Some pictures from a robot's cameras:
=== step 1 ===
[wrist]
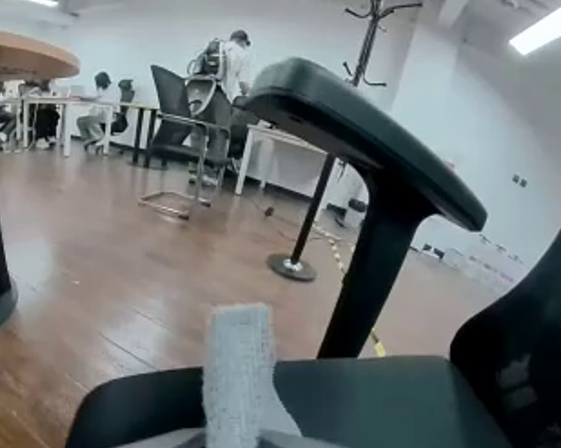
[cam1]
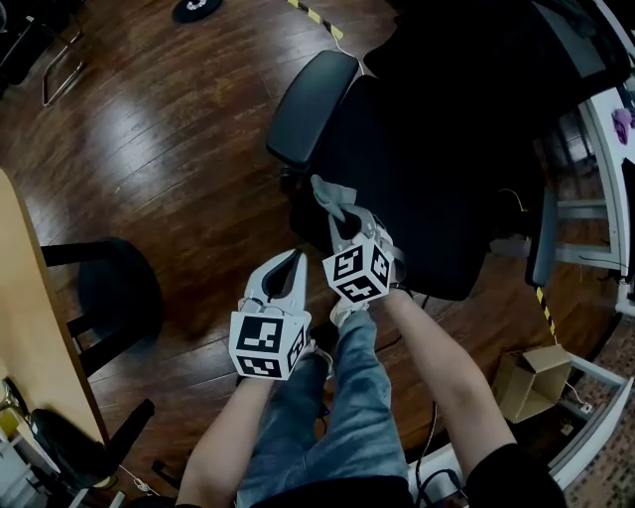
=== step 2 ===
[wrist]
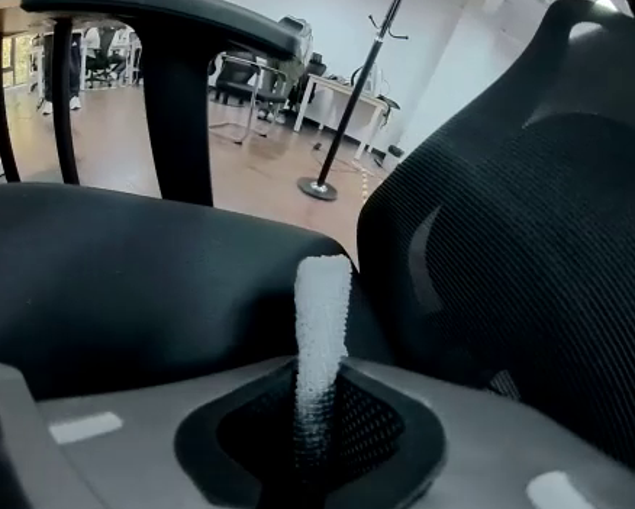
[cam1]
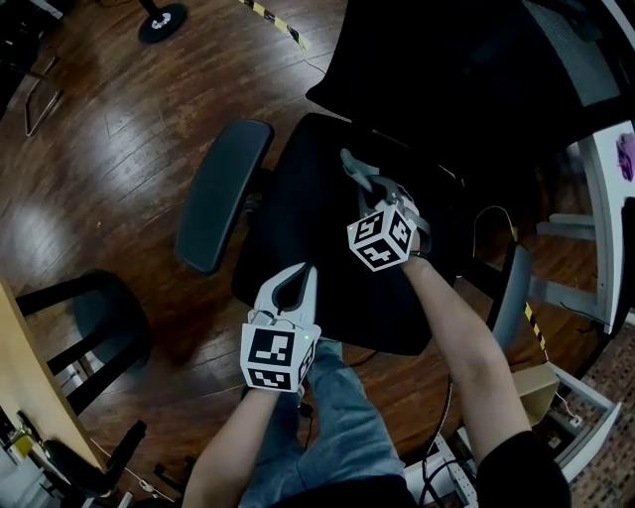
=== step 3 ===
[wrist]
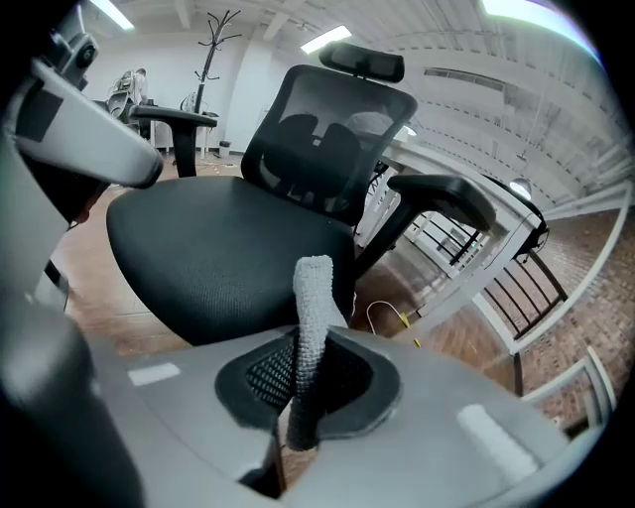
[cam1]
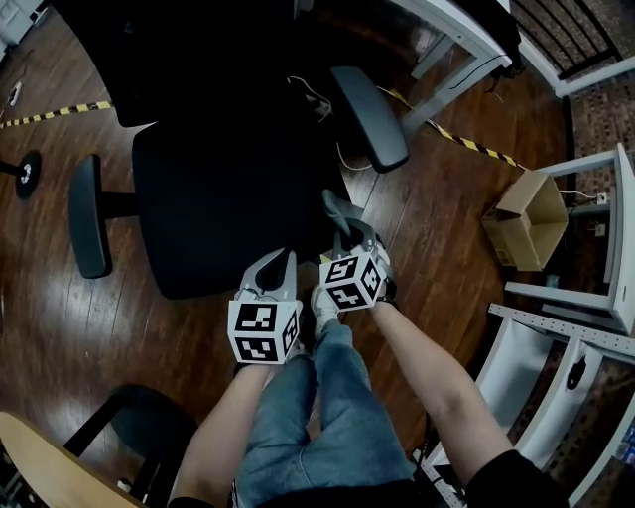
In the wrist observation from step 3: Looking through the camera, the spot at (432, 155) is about 1.2 feet away.
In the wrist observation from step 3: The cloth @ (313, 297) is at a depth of 0.3 feet.
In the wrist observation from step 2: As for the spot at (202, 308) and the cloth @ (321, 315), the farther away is the spot at (202, 308).
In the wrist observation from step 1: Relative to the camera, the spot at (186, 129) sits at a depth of 5.8 feet.
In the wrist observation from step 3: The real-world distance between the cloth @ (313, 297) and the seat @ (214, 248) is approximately 0.6 feet.
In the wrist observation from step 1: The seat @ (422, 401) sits 0.7 feet from the camera.
